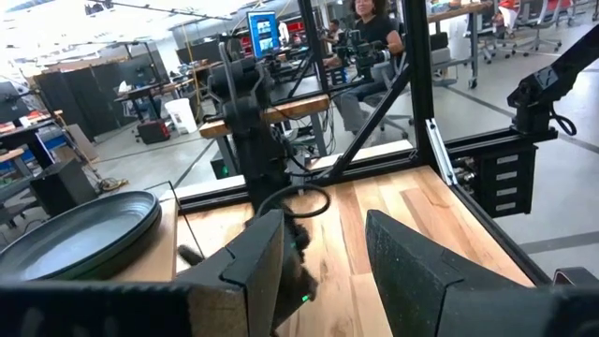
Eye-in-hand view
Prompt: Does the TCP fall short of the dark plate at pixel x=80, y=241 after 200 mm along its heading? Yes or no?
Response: Yes.

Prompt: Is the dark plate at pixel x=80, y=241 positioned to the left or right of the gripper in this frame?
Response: Left.

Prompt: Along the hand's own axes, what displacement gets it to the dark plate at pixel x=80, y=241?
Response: Left: 315 mm, down: 175 mm, forward: 255 mm.

